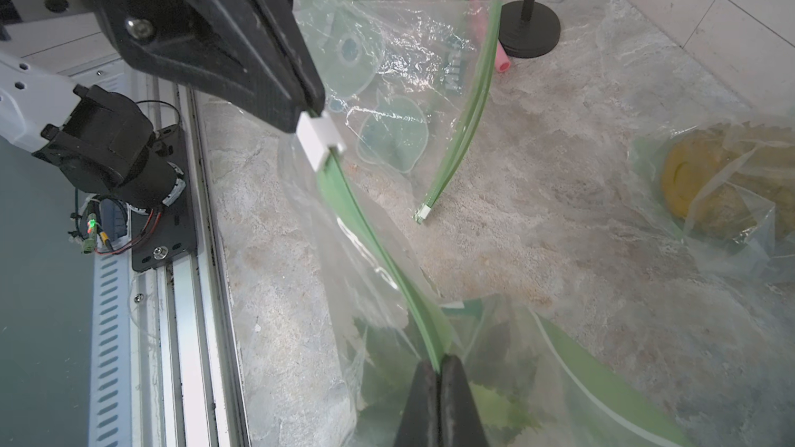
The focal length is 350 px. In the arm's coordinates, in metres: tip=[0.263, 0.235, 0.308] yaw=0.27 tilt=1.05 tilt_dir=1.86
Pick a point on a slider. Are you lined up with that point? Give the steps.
Slider: pixel (320, 137)
Spot straight below the gripper: (447, 410)
Gap right in the picture ≈ -0.035 m
Gap up in the picture ≈ 0.056 m
Picture right, in the arm's axes = (cos(yaw), sin(yaw)) = (cos(0.27), sin(0.27)) = (0.964, 0.267)
Picture up, in the arm's axes = (-sin(yaw), cos(yaw)) = (-0.267, 0.964)
Move = gap right × picture right + gap up × picture up = -0.035 × (0.964, 0.267) + 0.056 × (-0.267, 0.964) = (-0.049, 0.045) m
New position = tip + move = (0.263, 0.235) + (-0.049, 0.045) = (0.214, 0.280) m
Distance to move = √((-0.049)² + 0.045²) = 0.067 m
Lined up (within 0.02 m)? 0.067 ≥ 0.02, so no
